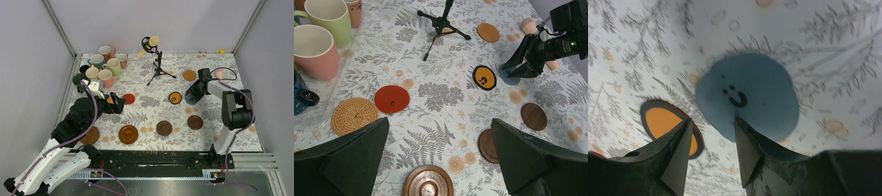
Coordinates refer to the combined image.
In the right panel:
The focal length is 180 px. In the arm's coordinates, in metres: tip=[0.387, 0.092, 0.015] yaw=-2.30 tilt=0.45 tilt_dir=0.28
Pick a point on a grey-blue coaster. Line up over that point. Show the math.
Grey-blue coaster: pixel (747, 96)
Where the gripper would land: (718, 112)
Gap right in the picture ≈ 0.025 m
Gap up in the picture ≈ 0.025 m
Picture right, in the arm's axes = (cos(yaw), sin(yaw)) = (cos(-2.30), sin(-2.30)) = (-0.666, -0.746)
Picture up, in the arm's axes = (-sin(yaw), cos(yaw)) = (0.746, -0.666)
Move = gap right × picture right + gap up × picture up = 0.025 × (-0.666, -0.746) + 0.025 × (0.746, -0.666) = (0.002, -0.035) m
New position = tip + move = (0.387, 0.092) + (0.002, -0.035) = (0.389, 0.057) m
Distance to move = √(0.002² + (-0.035)²) = 0.035 m
Lined up to begin with (within 0.02 m)? 0.035 ≥ 0.02, so no
